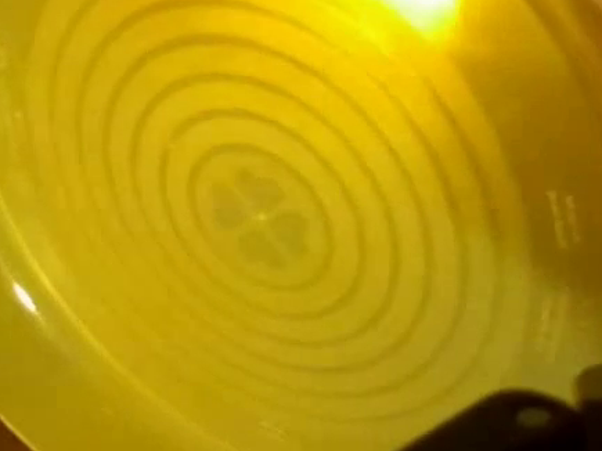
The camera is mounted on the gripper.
[INFO] deeper of pixel (17, 307) and pixel (234, 139): Pixel (17, 307)
[INFO] less depth (the yellow plate at (251, 137) vs pixel (548, 219)): Pixel (548, 219)
[INFO] measured distance the yellow plate at (251, 137) to pixel (591, 335): 0.078m
[INFO] lens-to-pixel (591, 335) distance: 0.181m
